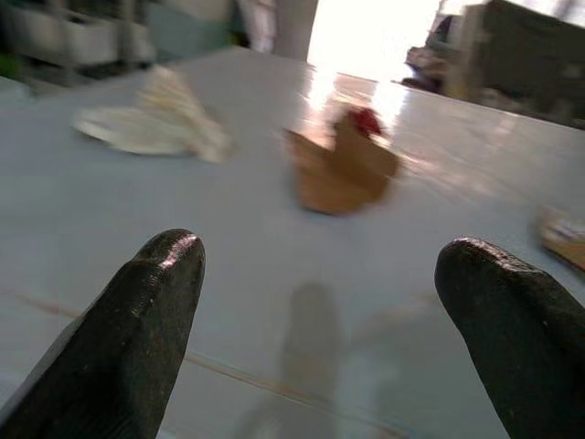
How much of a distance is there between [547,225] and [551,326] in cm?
33.5

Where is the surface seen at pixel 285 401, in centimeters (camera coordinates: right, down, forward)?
(-0.4, 7.6, 15.4)

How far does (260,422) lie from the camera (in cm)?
14.5

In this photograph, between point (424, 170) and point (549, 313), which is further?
point (424, 170)

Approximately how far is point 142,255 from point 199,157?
0.25 metres

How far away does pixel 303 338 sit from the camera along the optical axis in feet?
0.60

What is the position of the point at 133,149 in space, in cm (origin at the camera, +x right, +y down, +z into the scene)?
(-12.8, -5.5, 29.5)

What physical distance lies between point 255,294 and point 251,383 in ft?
0.17

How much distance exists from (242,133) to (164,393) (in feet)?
1.10

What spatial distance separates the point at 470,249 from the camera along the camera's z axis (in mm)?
93

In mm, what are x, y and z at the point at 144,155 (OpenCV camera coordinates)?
(-122, -51, 302)

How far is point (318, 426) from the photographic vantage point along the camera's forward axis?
149 millimetres

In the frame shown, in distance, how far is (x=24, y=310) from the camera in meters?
0.17

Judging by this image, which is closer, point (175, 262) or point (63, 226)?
point (175, 262)

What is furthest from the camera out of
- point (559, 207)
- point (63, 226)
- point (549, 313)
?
point (559, 207)

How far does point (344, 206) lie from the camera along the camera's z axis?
290 millimetres

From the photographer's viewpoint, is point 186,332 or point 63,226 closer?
point 186,332

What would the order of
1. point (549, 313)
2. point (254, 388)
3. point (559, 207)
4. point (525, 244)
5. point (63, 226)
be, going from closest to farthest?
point (549, 313) → point (254, 388) → point (63, 226) → point (525, 244) → point (559, 207)

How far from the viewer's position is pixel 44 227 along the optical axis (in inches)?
8.28

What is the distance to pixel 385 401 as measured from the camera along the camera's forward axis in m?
0.16

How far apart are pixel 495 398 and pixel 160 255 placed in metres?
0.08

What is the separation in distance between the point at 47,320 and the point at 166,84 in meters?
0.24

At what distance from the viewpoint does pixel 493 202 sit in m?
0.36
